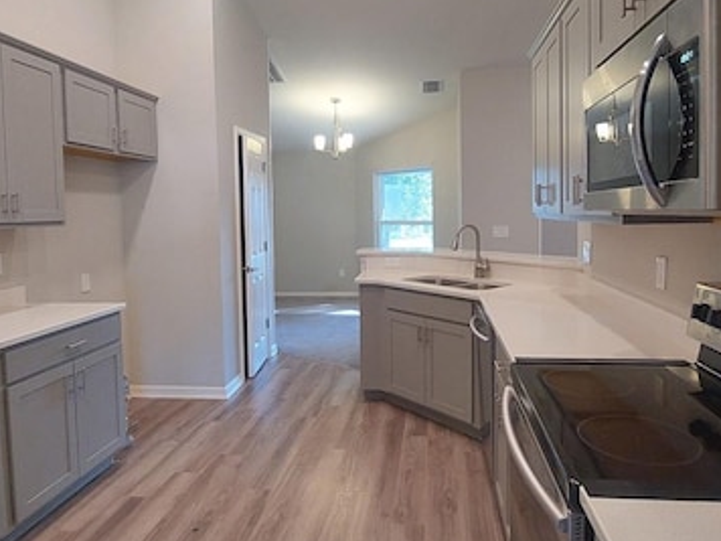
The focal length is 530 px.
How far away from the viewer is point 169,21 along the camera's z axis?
3871 mm

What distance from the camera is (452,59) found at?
565cm

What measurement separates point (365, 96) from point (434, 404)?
462 centimetres

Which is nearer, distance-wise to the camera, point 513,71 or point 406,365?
point 406,365

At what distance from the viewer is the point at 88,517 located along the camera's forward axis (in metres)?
2.58

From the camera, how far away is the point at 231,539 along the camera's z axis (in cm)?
238

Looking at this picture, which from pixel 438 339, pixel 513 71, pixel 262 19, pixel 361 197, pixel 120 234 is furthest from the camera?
pixel 361 197

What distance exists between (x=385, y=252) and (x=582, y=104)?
2.66m

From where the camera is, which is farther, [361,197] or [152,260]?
[361,197]

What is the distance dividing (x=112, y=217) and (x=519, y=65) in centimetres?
441

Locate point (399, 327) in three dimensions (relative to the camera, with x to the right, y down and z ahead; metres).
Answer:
(0.28, 0.38, 3.69)

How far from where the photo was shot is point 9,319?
8.76 ft

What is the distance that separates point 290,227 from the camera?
947cm

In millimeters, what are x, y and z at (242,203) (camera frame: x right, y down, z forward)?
(-975, -563, 4413)

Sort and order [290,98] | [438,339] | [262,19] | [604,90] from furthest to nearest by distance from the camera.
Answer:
[290,98], [262,19], [438,339], [604,90]

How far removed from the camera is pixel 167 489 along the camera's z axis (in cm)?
283

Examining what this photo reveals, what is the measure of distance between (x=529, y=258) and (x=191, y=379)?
263cm

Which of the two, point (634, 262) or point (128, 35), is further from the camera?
point (128, 35)

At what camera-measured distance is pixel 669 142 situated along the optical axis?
1.06m

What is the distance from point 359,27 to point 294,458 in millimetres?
3751

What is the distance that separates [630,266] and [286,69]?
483 centimetres

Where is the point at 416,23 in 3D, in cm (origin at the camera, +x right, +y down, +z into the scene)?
(52, -228, 478)

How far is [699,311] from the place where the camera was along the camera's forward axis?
1473 millimetres
